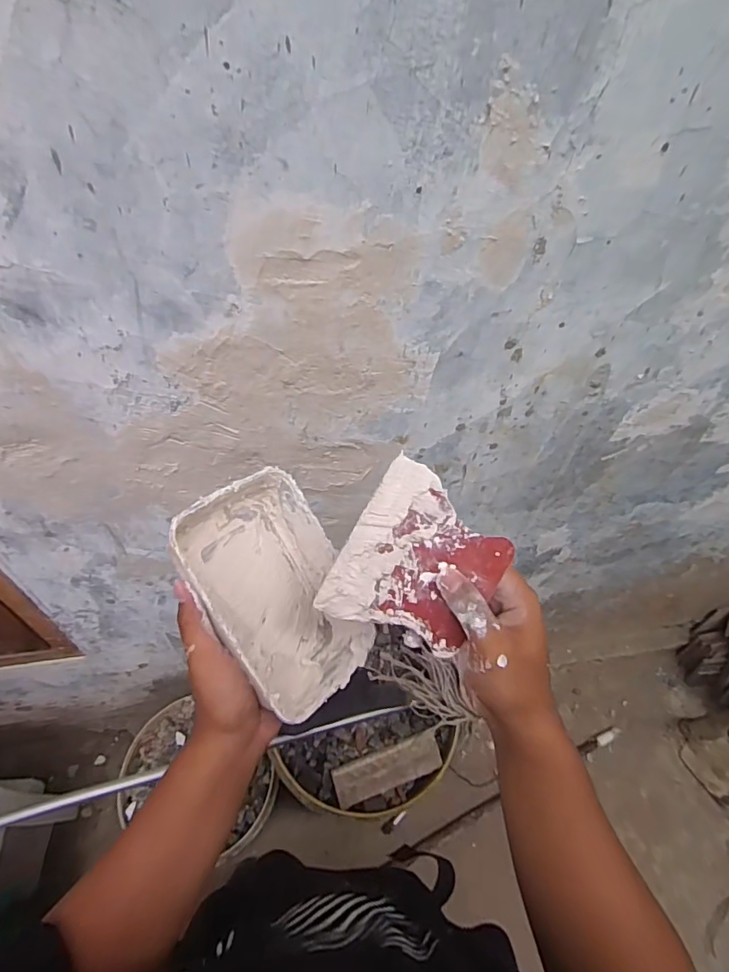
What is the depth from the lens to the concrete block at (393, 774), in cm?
74.3
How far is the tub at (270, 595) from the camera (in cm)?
38.4
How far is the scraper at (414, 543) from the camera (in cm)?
35.2
